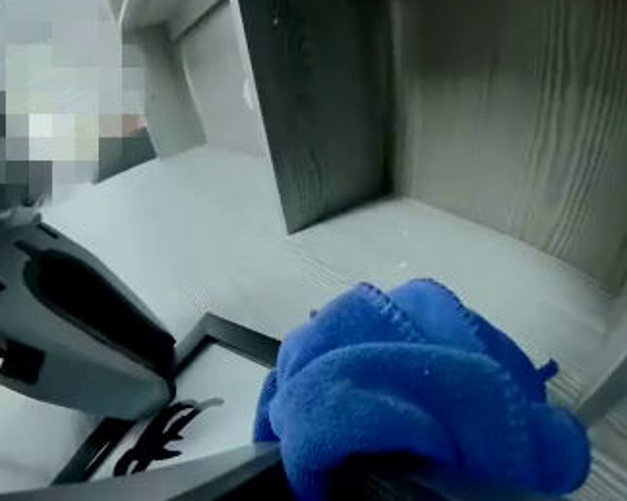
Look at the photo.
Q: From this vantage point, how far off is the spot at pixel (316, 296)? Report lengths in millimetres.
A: Approximately 196 mm
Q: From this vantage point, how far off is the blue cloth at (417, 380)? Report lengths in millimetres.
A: Approximately 85 mm
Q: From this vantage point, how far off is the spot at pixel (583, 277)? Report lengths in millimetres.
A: Approximately 169 mm
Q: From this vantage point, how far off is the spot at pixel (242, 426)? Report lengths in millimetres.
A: Approximately 117 mm
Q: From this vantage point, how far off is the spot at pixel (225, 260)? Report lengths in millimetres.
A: Approximately 254 mm
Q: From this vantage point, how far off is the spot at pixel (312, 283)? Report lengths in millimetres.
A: Approximately 209 mm
